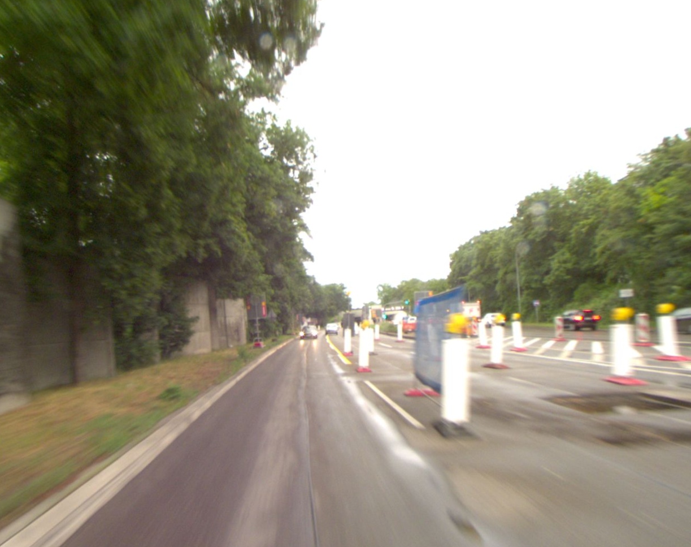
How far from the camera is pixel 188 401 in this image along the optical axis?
9890 mm

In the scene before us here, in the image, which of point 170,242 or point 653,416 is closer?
point 653,416

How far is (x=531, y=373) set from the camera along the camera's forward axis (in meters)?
14.9

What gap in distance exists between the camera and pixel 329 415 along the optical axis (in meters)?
9.16

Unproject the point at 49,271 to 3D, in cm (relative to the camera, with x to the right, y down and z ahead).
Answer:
(-914, -5, 1499)

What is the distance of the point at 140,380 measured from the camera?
542 inches

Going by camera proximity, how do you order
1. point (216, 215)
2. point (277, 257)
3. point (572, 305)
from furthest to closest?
1. point (572, 305)
2. point (277, 257)
3. point (216, 215)

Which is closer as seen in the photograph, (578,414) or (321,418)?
(321,418)

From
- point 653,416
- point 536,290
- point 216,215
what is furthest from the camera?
point 536,290

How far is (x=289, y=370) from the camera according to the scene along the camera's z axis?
1788 centimetres

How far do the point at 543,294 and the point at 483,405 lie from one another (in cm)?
5683

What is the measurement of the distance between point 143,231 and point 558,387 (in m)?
12.2

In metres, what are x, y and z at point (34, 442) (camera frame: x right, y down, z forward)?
(-4.32, 2.31, 6.49)

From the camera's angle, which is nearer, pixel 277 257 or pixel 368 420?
pixel 368 420

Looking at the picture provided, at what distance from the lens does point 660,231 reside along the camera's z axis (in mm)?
36055

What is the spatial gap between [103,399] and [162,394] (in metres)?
1.23

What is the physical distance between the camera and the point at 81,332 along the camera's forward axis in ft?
47.9

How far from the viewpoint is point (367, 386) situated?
13163mm

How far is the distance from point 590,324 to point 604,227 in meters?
15.1

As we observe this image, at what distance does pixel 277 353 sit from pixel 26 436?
2120cm

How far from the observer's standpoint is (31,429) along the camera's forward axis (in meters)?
7.65

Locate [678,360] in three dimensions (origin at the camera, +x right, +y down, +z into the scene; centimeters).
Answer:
(924, 252, 1532)

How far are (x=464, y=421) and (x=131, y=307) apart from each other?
1123cm
